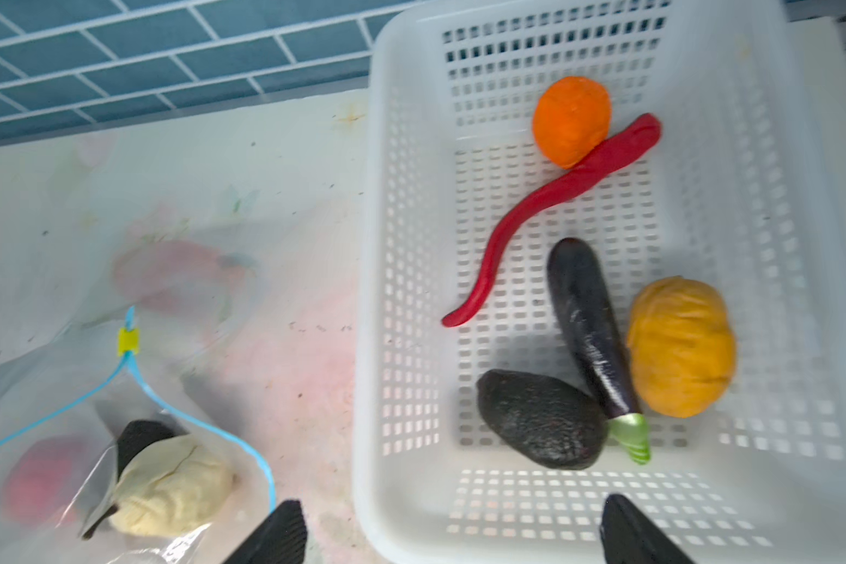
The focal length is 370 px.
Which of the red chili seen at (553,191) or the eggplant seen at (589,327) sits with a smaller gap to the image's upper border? the red chili
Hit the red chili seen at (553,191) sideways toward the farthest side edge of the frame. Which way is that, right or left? left
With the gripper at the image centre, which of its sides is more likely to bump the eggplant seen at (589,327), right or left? right
